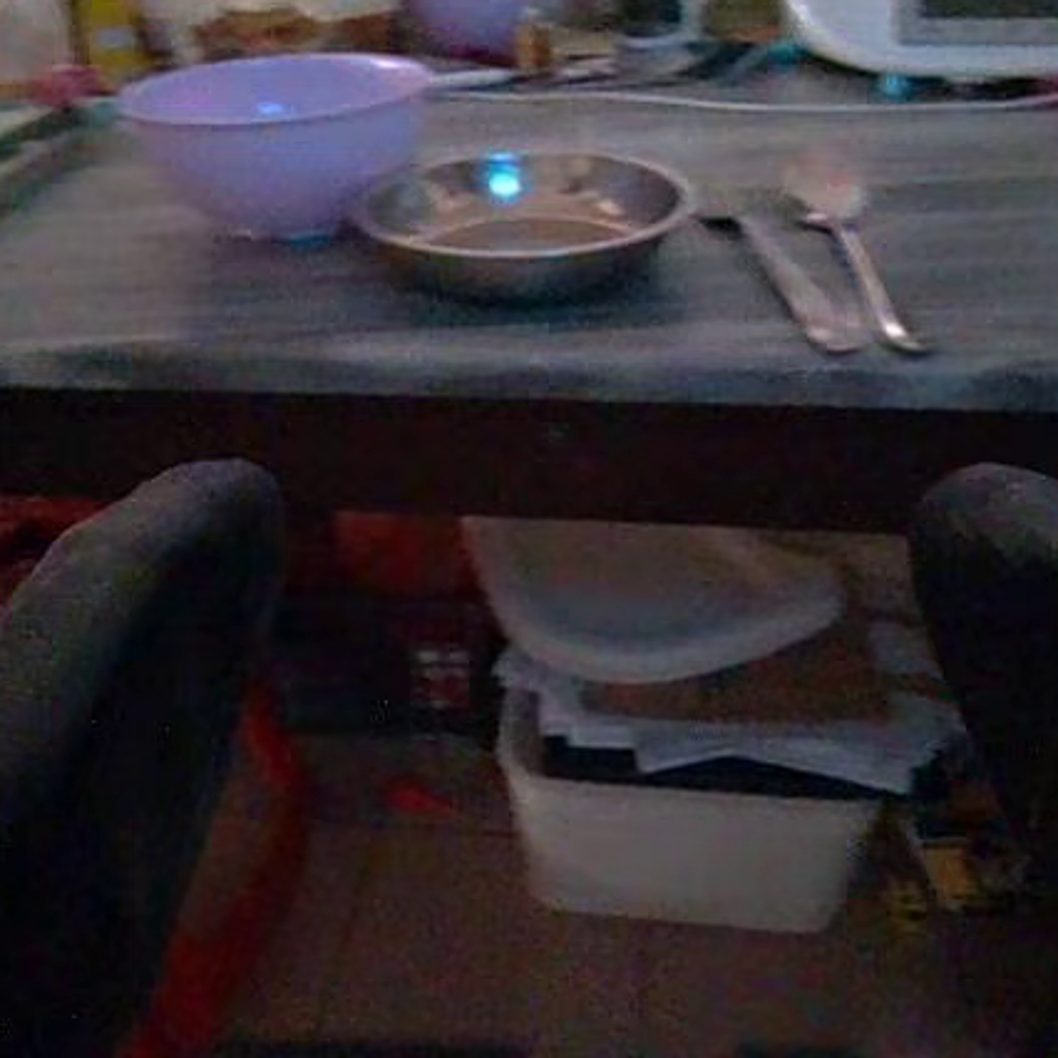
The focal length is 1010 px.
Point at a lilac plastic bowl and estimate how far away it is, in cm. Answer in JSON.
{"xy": [465, 3], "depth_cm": 75.6}
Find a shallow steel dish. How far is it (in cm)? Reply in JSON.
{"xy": [520, 227], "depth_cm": 45.8}
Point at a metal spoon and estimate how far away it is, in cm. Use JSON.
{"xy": [830, 199], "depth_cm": 46.2}
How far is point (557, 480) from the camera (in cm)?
38.7
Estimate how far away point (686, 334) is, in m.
0.378
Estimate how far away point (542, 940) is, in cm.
89.5
